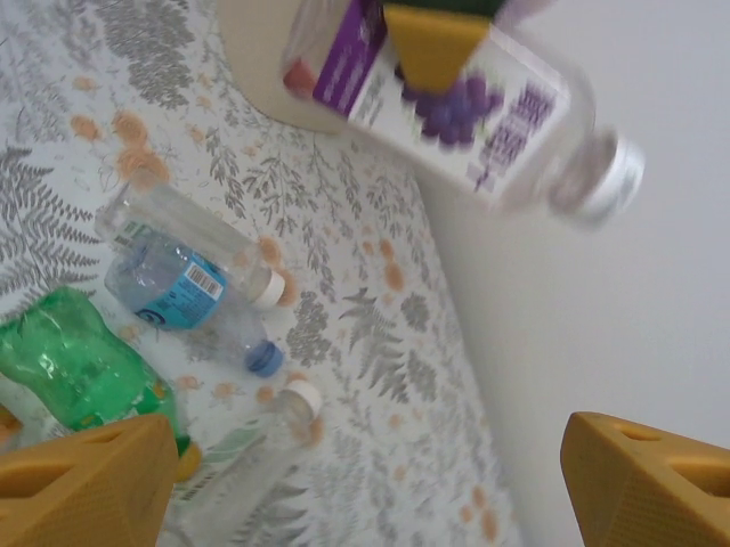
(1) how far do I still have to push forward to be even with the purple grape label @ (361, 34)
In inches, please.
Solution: Roughly 4.8 inches.
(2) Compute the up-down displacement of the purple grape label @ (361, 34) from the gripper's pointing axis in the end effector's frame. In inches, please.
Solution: 3.1 inches up.
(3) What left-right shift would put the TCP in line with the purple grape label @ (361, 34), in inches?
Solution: 0.1 inches to the left.
